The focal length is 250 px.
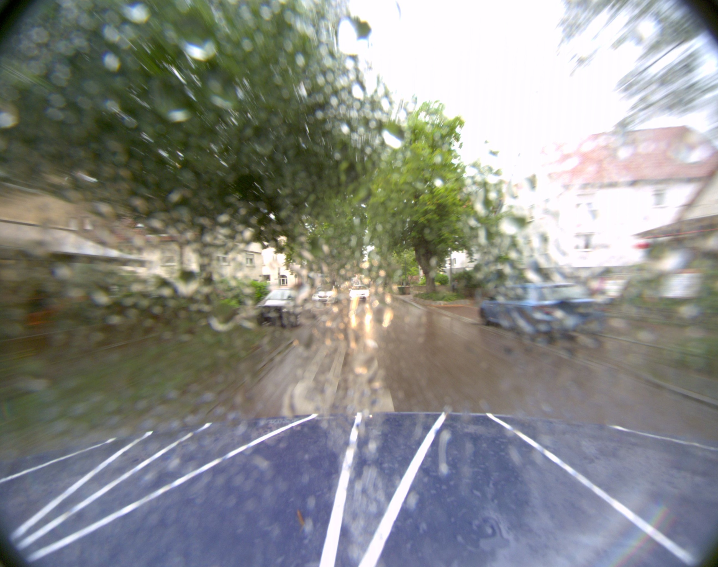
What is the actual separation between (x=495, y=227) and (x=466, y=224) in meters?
1.97

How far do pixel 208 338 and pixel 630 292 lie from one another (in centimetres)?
1319

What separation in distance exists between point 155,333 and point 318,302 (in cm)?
1271

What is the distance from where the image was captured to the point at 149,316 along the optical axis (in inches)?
368

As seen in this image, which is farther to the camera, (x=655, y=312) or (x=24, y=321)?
(x=655, y=312)

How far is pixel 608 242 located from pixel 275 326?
66.0 ft

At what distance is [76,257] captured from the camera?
6.83m

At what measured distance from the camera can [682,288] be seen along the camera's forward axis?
7.20 metres

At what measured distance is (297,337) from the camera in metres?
8.13

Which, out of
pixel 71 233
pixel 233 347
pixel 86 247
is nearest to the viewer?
pixel 233 347

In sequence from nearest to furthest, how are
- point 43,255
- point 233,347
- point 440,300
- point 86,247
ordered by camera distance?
1. point 233,347
2. point 43,255
3. point 86,247
4. point 440,300

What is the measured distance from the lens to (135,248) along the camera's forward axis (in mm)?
19055

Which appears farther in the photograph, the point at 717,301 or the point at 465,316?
the point at 465,316

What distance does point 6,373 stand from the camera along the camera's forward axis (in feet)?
10.2

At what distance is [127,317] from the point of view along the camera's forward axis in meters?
7.21

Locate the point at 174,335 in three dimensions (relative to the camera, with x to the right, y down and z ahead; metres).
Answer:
(-5.90, 1.58, 8.01)

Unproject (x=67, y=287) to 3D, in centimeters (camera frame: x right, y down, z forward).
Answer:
(-1039, 3, 895)

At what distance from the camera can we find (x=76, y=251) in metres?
7.57

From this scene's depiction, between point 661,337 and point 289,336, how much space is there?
33.1ft

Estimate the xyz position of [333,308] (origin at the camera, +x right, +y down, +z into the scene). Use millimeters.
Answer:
(-1787, 1487, 17025)

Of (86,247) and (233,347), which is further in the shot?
(86,247)

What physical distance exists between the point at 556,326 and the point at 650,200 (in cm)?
1736

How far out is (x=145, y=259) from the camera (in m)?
19.0
